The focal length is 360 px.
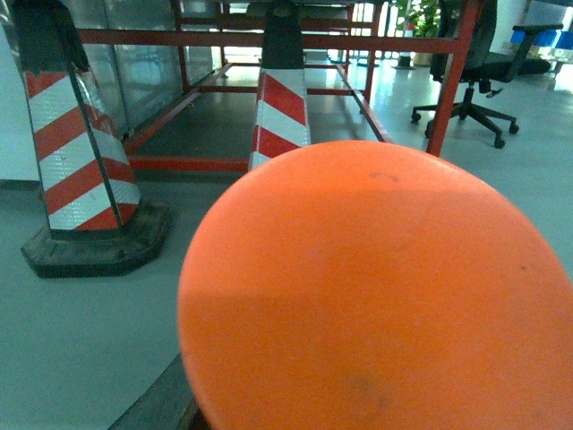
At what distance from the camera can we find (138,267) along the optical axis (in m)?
1.017

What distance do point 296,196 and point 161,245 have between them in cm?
109.0

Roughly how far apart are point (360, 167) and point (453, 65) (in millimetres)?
1249

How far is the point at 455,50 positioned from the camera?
110.5 cm

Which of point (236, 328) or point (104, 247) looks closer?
point (236, 328)

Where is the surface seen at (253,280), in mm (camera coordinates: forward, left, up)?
(72, 8, -12)

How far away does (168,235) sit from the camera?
117.6 cm

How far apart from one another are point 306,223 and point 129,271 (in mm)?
1036

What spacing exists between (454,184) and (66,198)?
1.073 metres

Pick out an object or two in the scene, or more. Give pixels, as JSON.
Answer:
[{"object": "orange dome", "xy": [376, 296]}]

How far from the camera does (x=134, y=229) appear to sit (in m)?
1.063

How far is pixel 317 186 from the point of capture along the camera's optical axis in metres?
0.083

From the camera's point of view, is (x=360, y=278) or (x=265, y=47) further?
(x=265, y=47)

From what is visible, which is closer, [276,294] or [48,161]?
[276,294]

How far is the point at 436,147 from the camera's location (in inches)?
50.31

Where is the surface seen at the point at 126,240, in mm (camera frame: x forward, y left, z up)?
(1017, 468, -51)

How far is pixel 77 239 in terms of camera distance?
0.995 m

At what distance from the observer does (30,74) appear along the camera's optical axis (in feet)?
2.673
